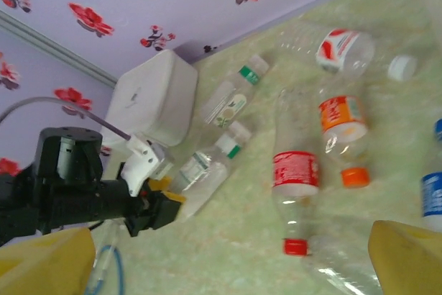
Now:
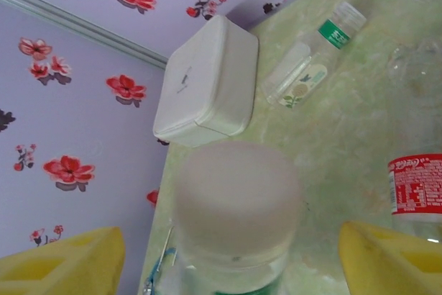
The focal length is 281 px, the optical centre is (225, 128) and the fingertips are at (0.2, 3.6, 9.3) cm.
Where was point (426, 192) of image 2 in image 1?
[287, 172]
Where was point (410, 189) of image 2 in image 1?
[280, 171]
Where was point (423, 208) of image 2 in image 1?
[285, 181]
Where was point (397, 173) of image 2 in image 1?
[275, 163]
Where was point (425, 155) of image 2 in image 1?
[289, 151]
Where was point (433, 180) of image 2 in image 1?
[291, 165]
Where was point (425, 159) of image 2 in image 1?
[289, 154]
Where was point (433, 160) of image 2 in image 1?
[293, 154]
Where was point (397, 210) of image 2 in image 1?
[274, 185]
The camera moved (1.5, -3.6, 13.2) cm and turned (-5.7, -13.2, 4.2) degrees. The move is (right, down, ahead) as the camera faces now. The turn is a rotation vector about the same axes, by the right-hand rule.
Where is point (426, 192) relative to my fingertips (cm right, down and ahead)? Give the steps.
In image 1: (287, 172)
Lens distortion: small
With the camera's turn undone = (287, 172) rotated by (5.7, 13.2, -4.2) degrees = (361, 139)
Parallax in x = 361 - 426 = -65 px
Pixels from centre = 361 - 225 = 136 px
Depth = (focal length * move right - pixels from centre * move ahead) / parallax = (281 * 1.5 - 136 * 13.2) / (-65) = (421.5 - 1795.2) / (-65) = -1373.7 / (-65) = 21.1 cm
Right of the camera: about 15.3 cm
Down from the camera: about 4.9 cm
Offset = (right, down, depth) - fingertips = (15.3, 4.9, 21.1) - (0.2, 3.6, 9.3) = (15.1, 1.3, 11.8) cm
Is that point where the fingertips would close? no
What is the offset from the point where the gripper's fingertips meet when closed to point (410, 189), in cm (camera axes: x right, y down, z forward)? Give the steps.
In image 1: (280, 171)
Lens distortion: small
With the camera's turn undone = (280, 171) rotated by (5.7, 13.2, -4.2) degrees = (353, 138)
Parallax in x = 353 - 410 = -57 px
Pixels from centre = 353 - 225 = 128 px
Depth = (focal length * move right - pixels from centre * move ahead) / parallax = (281 * 1.5 - 128 * 13.2) / (-57) = (421.5 - 1689.6) / (-57) = -1268.1 / (-57) = 22.2 cm
Right of the camera: about 14.8 cm
Down from the camera: about 4.9 cm
Offset = (right, down, depth) - fingertips = (14.8, 4.9, 22.2) - (0.2, 3.6, 9.3) = (14.6, 1.3, 12.9) cm
Is that point where the fingertips would close? no
